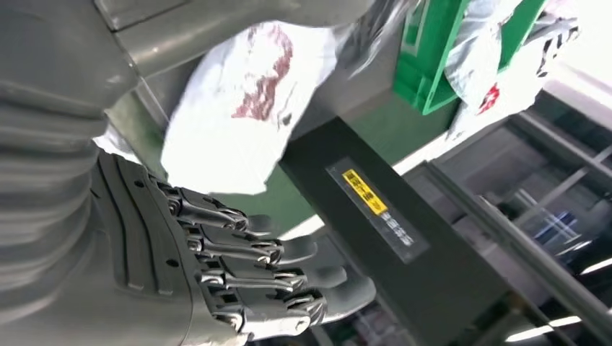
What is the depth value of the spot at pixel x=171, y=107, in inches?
13.5 inches
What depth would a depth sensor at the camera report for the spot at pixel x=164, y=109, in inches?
13.5 inches
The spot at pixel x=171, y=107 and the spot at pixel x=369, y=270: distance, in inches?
11.9 inches
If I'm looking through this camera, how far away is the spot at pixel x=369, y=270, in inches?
15.1 inches
